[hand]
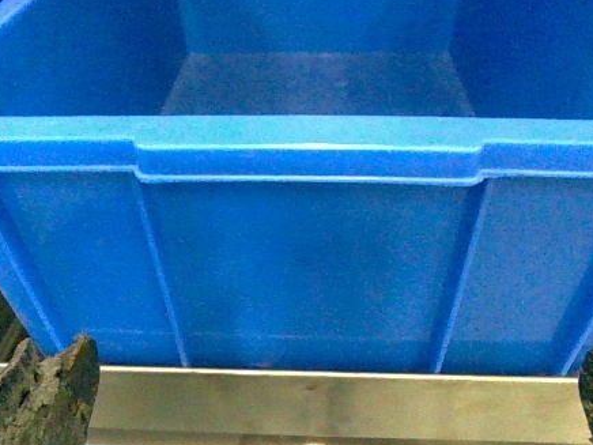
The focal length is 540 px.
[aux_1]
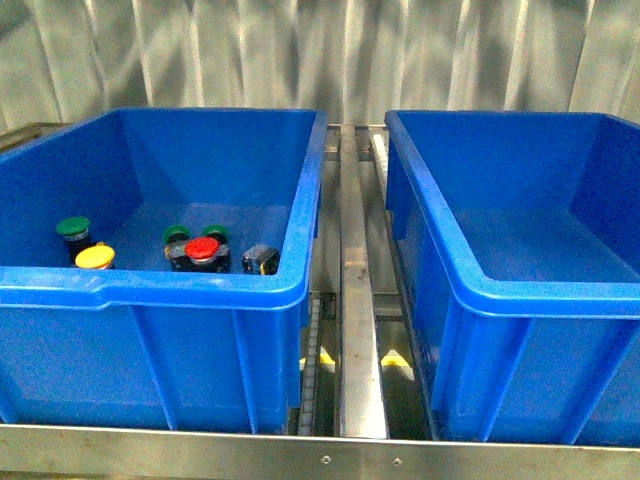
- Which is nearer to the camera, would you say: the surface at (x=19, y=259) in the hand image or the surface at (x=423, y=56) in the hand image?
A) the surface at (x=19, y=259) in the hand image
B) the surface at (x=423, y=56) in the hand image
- A
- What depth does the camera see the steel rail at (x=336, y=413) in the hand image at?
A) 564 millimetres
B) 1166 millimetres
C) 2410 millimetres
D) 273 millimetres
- D
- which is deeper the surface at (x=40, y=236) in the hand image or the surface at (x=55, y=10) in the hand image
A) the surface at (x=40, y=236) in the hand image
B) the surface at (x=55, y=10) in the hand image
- B
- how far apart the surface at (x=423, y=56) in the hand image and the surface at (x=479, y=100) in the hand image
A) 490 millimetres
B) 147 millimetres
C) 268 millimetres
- B
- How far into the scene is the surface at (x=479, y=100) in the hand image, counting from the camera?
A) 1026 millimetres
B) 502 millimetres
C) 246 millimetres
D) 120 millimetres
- B
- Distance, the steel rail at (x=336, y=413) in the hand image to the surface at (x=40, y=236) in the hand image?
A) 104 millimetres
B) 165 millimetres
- B
